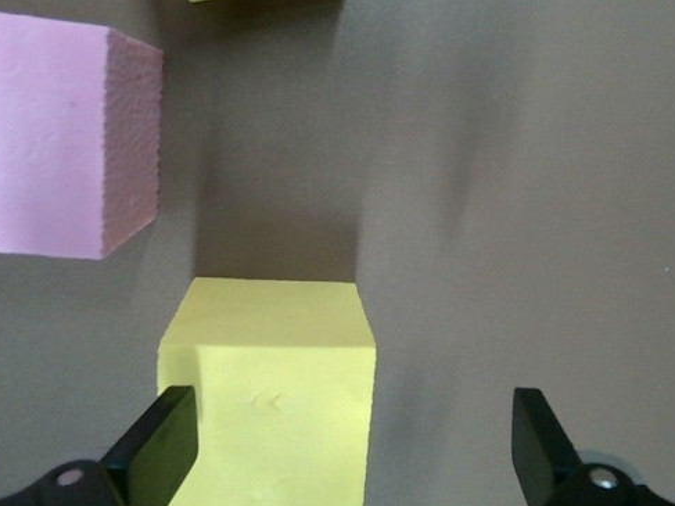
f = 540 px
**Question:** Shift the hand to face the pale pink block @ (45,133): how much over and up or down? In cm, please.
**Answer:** left 7.6 / up 8.5

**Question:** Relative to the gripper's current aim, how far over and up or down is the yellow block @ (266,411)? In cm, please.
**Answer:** left 2.5 / up 0.5

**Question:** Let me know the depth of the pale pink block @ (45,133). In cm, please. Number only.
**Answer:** 13.4

